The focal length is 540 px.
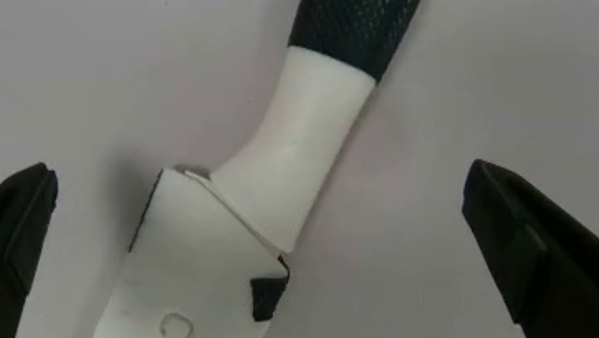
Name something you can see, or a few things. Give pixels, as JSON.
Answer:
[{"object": "knife", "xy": [297, 140]}]

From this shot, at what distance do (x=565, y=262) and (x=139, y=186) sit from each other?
106 mm

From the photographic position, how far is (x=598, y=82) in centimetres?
15.4

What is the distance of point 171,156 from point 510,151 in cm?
9.4

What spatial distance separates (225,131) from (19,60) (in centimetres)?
6.3

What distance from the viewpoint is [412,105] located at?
6.12 inches

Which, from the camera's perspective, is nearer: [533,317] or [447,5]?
[533,317]

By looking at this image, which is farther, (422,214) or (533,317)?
(422,214)

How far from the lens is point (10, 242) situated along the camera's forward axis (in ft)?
0.295

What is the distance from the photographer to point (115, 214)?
15.0 centimetres

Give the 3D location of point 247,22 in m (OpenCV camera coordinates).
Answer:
(-0.015, -0.041, 0.151)

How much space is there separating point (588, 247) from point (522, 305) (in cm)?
1.6

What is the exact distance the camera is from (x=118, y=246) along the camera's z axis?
15.0 cm

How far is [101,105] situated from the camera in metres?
0.150

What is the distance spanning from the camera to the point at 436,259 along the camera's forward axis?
157 millimetres

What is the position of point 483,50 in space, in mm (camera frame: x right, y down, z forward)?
(49, -32, 156)

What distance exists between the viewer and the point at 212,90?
15.2cm
